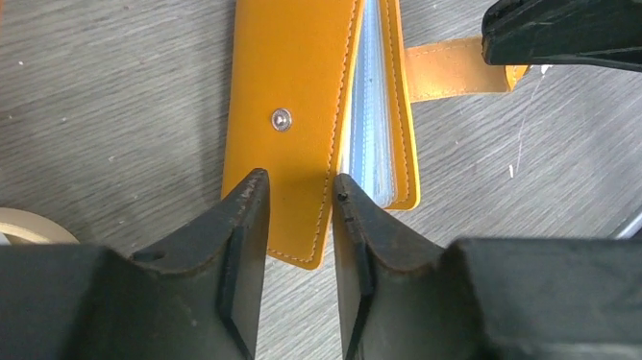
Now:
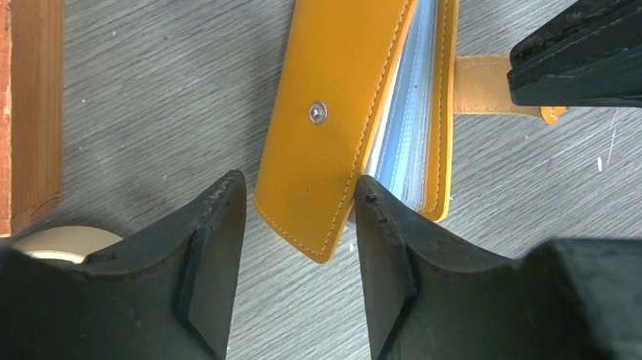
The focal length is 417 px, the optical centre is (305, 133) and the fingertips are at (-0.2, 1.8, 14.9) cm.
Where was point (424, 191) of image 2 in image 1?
[394, 182]
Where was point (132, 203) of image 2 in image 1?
[69, 185]
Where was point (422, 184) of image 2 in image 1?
[391, 176]
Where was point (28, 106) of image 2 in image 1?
out of view
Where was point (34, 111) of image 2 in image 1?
out of view
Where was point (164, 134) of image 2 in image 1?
[116, 110]
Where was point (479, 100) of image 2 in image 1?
[434, 85]
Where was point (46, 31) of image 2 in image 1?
out of view
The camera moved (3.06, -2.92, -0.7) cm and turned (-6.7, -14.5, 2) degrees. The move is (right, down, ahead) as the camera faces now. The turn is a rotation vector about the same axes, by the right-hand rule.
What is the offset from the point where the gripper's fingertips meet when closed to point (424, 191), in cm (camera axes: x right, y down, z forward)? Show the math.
In image 1: (394, 182)
Lens distortion: small
With the camera's turn undone = (394, 182) rotated by (6.7, 14.5, -2) degrees = (513, 130)
Shift in x = 513 - 424 = 89 px
Pixels from centre = 513 - 305 = 208 px
Depth = (focal length * move right - pixels from centre * move ahead) / shift = (417 * 3.06 - 208 * (-0.7)) / 89 = (1276.02 - (-145.6)) / 89 = 1421.62 / 89 = 16.0 cm
Right of the camera = (x - centre x) * depth / focal length = (424 - 305) * 16.0 / 417 = 4.6 cm
Down from the camera = (y - centre y) * depth / focal length = (191 - 133) * 16.0 / 417 = 2.2 cm
Offset = (right, down, depth) - fingertips = (4.6, 2.2, 16.0) - (-0.2, 1.8, 14.9) = (4.8, 0.4, 1.1) cm
Would the fingertips close on that exact spot? maybe
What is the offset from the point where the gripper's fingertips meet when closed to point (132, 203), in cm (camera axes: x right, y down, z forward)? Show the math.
In image 1: (69, 185)
Lens distortion: small
With the camera's turn undone = (69, 185) rotated by (6.7, 14.5, -2) degrees = (195, 139)
Shift in y = 139 - 203 = -64 px
Pixels from centre = 139 - 133 = 6 px
Depth = (focal length * move down - pixels from centre * move ahead) / shift = (417 * (-2.92) - 6 * (-0.7)) / (-64) = (-1217.64 - (-4.2)) / (-64) = -1213.44 / (-64) = 19.0 cm
Right of the camera = (x - centre x) * depth / focal length = (132 - 305) * 19.0 / 417 = -7.9 cm
Down from the camera = (y - centre y) * depth / focal length = (203 - 133) * 19.0 / 417 = 3.2 cm
Offset = (right, down, depth) - fingertips = (-7.9, 3.2, 19.0) - (-0.2, 1.8, 14.9) = (-7.7, 1.4, 4.1) cm
Would the fingertips close on that exact spot? no
